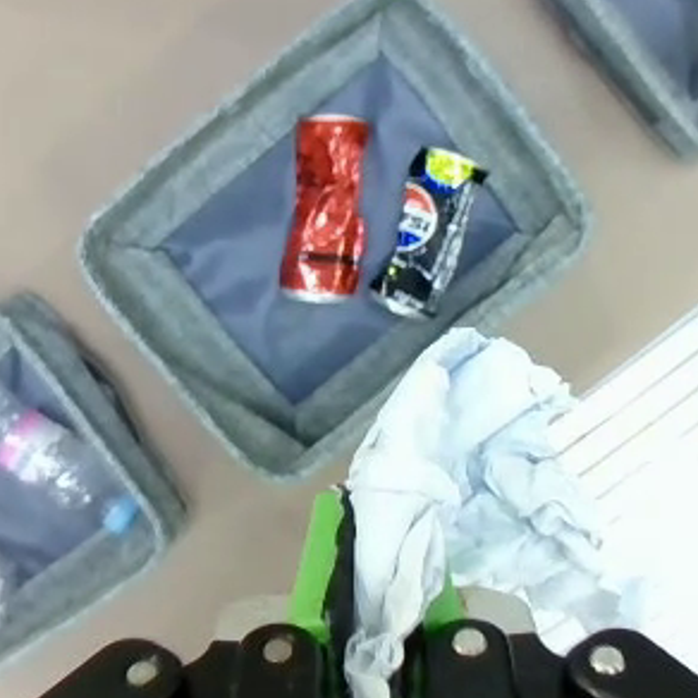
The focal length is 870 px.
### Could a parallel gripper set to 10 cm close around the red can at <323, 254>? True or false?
True

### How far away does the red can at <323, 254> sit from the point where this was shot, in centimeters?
57.4

